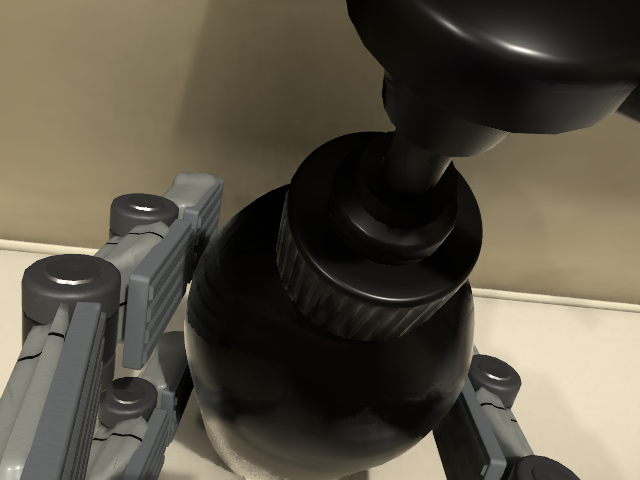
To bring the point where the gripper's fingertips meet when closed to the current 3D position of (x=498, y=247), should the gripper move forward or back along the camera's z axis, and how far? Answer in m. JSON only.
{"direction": "forward", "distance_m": 0.053}

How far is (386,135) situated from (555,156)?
102mm

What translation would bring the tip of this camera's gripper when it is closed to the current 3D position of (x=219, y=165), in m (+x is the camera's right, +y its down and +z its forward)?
(-0.029, -0.052, 0.013)

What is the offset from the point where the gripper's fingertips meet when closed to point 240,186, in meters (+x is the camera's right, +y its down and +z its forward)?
(-0.024, -0.047, 0.023)

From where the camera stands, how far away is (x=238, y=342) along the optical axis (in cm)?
9.4

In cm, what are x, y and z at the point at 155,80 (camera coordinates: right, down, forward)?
(-4.1, -4.0, 13.2)

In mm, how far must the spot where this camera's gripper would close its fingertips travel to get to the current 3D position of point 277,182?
53

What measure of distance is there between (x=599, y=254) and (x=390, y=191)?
17.3 cm

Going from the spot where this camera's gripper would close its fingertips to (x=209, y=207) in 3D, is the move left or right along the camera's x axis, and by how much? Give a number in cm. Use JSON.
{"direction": "left", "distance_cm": 2.6}

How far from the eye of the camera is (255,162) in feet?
0.531

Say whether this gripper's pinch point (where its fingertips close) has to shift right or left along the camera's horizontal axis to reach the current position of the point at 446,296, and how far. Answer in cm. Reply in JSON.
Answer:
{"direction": "right", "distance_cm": 2.0}

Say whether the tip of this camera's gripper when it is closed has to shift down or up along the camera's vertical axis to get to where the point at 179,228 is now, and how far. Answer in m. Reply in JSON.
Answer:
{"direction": "up", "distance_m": 0.032}

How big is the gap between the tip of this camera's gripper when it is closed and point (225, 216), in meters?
0.064

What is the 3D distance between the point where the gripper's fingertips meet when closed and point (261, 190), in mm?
55

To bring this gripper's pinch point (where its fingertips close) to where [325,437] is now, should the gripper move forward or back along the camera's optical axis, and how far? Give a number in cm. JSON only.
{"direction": "back", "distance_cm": 5.8}

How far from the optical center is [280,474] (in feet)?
0.413

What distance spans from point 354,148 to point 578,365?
20.1 cm

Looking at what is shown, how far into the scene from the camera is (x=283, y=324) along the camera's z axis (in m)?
0.090

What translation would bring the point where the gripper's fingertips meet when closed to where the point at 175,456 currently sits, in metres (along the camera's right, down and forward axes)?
(-0.051, 0.050, 0.041)

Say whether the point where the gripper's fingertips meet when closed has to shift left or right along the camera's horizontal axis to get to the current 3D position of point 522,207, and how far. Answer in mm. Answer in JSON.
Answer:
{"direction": "right", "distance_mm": 71}
